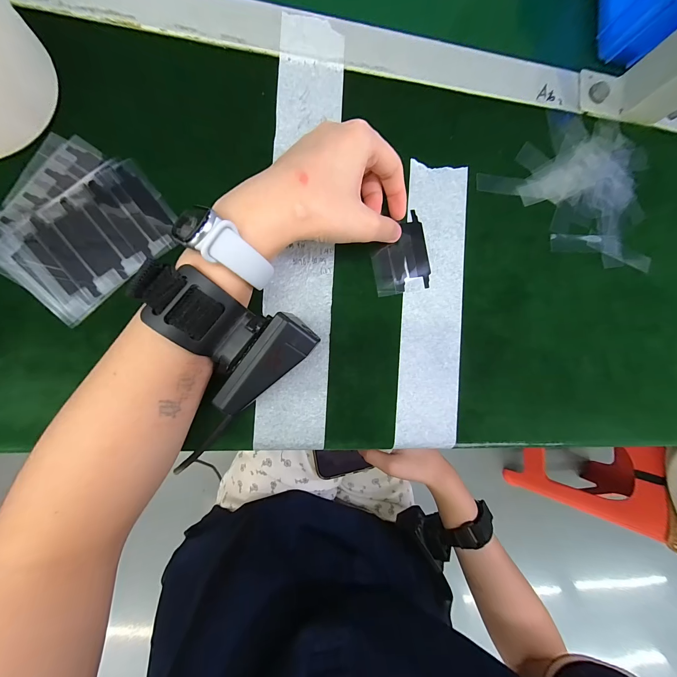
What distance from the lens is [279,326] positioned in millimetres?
169

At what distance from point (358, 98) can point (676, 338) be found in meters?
0.369

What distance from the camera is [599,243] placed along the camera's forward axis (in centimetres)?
26.4

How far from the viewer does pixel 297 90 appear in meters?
0.229

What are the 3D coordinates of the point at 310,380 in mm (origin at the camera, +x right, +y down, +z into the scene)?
(-21, 32, 216)

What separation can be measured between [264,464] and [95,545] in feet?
0.727

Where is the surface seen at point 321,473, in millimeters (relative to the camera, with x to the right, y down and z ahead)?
(-21, 168, 358)

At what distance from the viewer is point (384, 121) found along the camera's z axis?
234 millimetres

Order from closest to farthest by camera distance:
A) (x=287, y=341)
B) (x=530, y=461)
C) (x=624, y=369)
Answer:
(x=287, y=341) → (x=624, y=369) → (x=530, y=461)

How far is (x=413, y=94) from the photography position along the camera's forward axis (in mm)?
240

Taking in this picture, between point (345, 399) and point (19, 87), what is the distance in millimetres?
322

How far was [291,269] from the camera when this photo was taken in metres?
0.219

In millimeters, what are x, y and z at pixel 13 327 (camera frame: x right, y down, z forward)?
(-218, -7, 193)

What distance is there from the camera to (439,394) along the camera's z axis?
0.756 feet

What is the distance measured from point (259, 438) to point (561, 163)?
0.351 meters

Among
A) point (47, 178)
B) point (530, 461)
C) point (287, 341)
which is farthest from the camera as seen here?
point (530, 461)

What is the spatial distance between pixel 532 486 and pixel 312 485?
1.061 metres

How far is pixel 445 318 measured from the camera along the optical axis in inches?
9.23

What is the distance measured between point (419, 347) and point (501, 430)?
0.099 metres

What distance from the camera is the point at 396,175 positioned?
21.0cm

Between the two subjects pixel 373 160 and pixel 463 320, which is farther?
pixel 463 320

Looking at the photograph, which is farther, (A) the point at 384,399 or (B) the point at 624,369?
(B) the point at 624,369
